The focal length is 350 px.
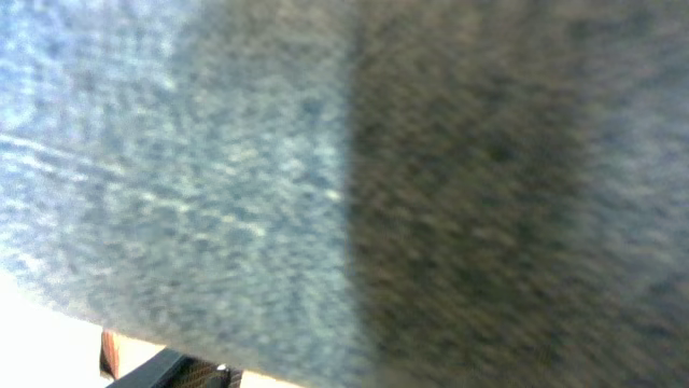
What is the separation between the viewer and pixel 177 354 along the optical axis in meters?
0.063

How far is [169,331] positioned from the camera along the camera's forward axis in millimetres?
61

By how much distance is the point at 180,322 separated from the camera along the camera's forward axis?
0.061m
